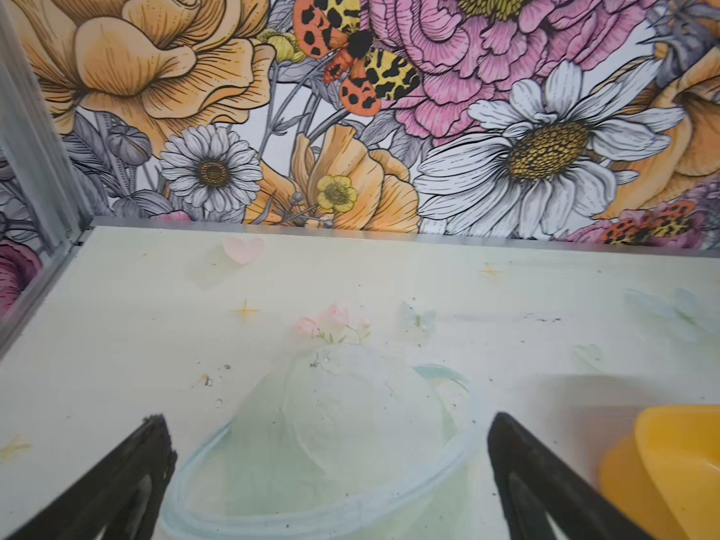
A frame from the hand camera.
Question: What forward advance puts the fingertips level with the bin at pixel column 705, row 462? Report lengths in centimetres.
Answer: 11.9 centimetres

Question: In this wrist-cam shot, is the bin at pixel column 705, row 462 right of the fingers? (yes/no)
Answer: Yes

